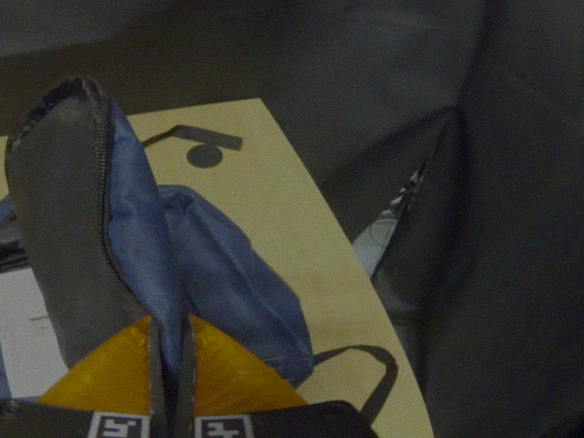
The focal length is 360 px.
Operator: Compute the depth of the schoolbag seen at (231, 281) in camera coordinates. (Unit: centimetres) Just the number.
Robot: 34.1
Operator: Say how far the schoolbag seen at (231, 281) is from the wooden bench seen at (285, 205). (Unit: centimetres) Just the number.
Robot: 18.6
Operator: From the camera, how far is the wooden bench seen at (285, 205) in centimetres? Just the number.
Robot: 49.8
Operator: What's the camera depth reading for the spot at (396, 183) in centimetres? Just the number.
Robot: 91.7
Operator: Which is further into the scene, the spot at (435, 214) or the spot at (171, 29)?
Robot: spot at (435, 214)
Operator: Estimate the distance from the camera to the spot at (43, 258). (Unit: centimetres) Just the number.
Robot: 15.0
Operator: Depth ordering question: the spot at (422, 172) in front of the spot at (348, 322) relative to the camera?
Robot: no
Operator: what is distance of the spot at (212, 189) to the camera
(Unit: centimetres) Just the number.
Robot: 49.7
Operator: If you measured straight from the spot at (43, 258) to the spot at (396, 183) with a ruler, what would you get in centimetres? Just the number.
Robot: 87.4
